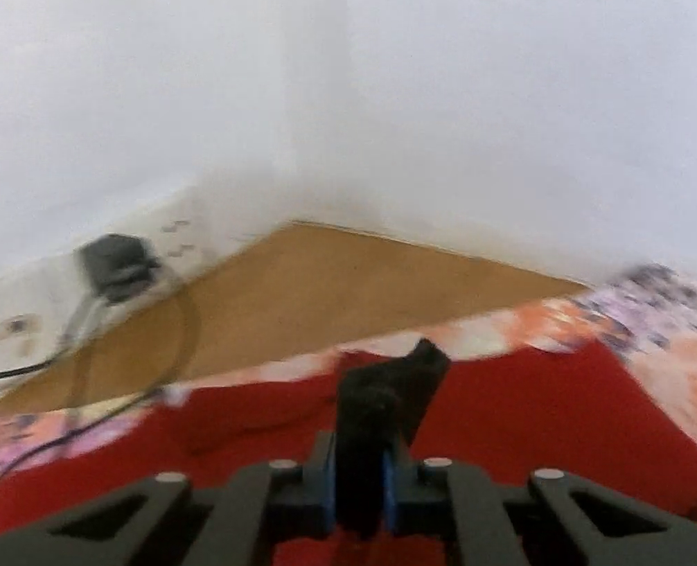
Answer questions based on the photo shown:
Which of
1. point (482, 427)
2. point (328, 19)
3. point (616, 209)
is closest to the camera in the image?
point (482, 427)

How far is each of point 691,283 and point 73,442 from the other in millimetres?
518

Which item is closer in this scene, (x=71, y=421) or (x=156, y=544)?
(x=156, y=544)

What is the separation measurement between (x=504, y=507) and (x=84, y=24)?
0.461 m

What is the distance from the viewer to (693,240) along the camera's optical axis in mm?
392

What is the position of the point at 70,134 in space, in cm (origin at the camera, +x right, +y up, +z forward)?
(-23.7, 13.1, 38.3)

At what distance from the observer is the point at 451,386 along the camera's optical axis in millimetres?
334

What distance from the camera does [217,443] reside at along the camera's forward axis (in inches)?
11.70

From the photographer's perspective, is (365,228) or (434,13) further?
(365,228)

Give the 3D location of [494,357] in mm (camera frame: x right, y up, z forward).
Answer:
(105, -53, 359)

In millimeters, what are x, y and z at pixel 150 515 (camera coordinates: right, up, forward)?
(-33, -38, 74)

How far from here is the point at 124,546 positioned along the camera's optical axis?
0.064 meters

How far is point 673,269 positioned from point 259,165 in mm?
457

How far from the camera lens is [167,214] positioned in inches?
19.24

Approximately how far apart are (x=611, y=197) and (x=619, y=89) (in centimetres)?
10.2

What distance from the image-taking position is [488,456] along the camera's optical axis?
0.875ft

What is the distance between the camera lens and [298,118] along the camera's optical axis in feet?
1.941

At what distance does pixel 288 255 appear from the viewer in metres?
0.577

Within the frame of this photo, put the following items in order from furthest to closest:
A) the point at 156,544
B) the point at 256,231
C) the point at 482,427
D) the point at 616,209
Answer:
the point at 256,231, the point at 616,209, the point at 482,427, the point at 156,544

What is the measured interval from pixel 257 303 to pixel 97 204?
0.587 feet

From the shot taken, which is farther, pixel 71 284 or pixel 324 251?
pixel 324 251

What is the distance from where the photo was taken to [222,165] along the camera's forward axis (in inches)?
21.20

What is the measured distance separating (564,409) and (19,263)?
425mm
